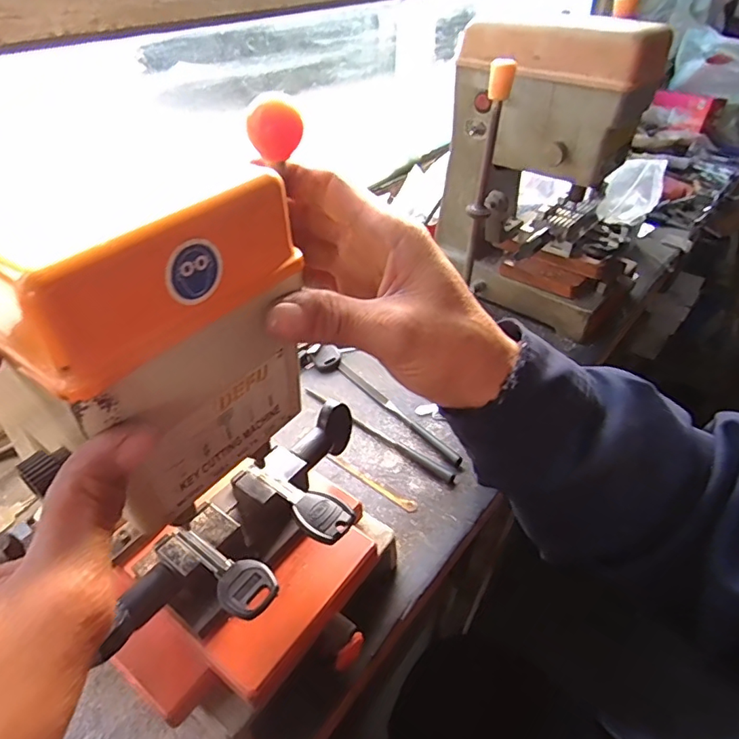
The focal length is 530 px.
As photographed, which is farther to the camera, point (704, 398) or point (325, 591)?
point (704, 398)

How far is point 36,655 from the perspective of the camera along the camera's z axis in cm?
13.9

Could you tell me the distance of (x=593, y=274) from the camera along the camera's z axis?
54.7 centimetres

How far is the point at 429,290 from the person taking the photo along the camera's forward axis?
0.240 meters

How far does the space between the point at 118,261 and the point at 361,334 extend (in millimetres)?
104

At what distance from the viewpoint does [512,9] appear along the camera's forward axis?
2.363 feet

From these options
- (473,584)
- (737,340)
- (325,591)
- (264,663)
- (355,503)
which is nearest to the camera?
(264,663)

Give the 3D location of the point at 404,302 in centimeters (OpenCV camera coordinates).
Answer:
(1.6, -3.0, 23.5)

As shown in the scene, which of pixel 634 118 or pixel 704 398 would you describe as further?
pixel 704 398

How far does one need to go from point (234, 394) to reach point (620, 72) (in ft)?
1.282

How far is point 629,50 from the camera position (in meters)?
0.395

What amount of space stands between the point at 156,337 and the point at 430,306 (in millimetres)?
116

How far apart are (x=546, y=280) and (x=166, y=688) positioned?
1.603 ft

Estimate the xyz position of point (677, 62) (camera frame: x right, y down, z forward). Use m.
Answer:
(0.412, -0.411, 0.704)

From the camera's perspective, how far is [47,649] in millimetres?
141

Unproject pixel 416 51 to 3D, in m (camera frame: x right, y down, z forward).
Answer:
(0.061, -0.409, 0.677)

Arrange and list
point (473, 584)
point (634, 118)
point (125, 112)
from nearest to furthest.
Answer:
point (634, 118) → point (125, 112) → point (473, 584)

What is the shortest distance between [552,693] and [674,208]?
2.012 feet

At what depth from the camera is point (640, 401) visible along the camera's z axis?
277 millimetres

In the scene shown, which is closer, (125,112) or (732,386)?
(125,112)

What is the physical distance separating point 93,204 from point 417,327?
1.850 ft

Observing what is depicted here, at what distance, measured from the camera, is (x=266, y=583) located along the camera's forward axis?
0.262 metres

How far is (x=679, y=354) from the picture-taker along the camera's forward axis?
51.82 inches
